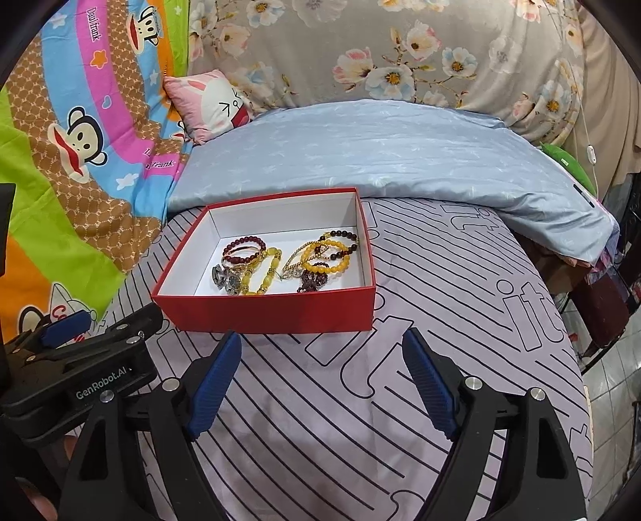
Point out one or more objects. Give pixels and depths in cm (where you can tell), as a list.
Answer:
- yellow bead bracelet (265,277)
- dark garnet strand (313,281)
- red box (273,313): 22.2 cm
- dark red bead bracelet (244,251)

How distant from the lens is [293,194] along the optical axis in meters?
0.336

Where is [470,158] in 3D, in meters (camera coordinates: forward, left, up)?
(0.496, -0.373, 0.280)

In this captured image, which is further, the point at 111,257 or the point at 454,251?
the point at 111,257

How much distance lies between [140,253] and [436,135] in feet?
2.772

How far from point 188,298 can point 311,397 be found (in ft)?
0.481

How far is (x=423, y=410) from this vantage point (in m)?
0.178

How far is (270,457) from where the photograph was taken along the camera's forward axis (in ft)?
0.536

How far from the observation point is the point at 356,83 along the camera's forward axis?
0.869 metres

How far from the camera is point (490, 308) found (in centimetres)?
23.6

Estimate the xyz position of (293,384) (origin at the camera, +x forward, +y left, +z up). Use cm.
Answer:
(21.3, 2.6, -10.6)

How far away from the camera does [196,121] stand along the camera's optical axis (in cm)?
74.1

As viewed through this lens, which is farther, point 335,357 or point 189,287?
point 189,287

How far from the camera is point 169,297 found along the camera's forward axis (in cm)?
21.2

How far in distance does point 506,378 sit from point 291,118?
1.047 m

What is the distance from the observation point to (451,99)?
2.725 ft

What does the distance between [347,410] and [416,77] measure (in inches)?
47.41

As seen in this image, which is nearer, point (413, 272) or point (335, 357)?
point (335, 357)
